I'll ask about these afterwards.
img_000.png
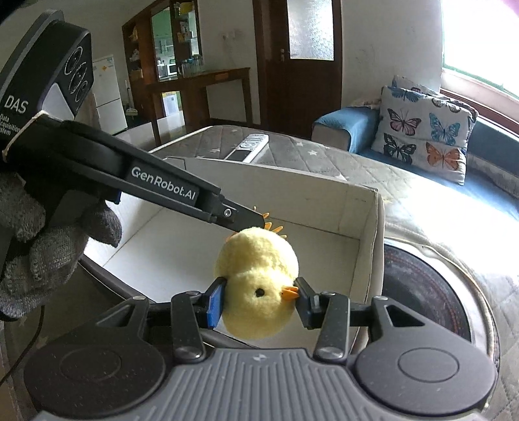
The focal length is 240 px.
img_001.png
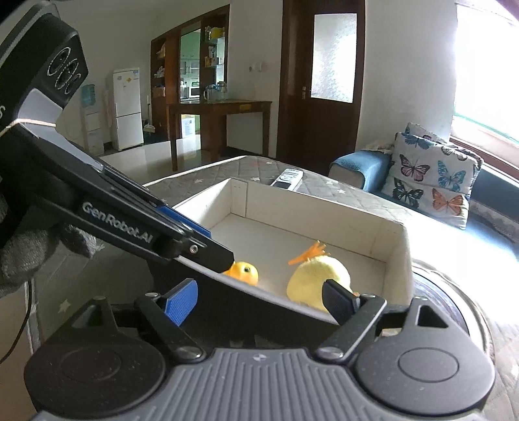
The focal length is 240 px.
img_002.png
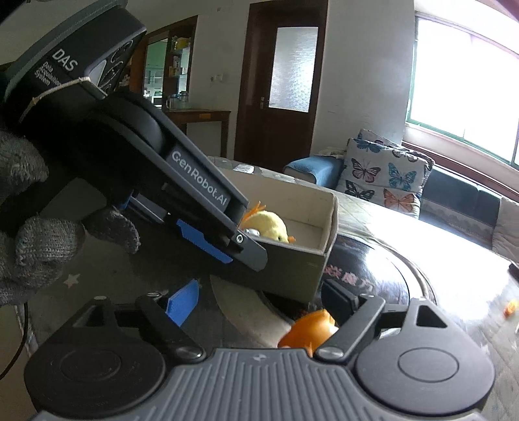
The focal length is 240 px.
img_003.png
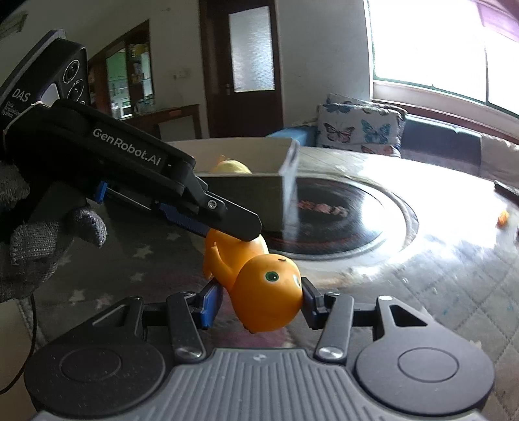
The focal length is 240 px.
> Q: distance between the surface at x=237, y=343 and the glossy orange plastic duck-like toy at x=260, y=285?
approx. 7.6 cm
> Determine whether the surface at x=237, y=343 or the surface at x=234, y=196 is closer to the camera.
the surface at x=237, y=343
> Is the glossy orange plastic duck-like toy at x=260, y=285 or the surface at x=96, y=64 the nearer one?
the glossy orange plastic duck-like toy at x=260, y=285
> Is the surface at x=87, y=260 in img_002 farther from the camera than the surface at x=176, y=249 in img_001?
yes
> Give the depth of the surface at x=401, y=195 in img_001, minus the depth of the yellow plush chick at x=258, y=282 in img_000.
130.2 cm
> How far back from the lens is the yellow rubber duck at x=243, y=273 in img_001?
approx. 24.7 cm
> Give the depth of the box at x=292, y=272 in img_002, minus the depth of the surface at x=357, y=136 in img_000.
-92.2 cm
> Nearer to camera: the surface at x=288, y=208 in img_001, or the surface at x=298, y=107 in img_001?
the surface at x=288, y=208 in img_001
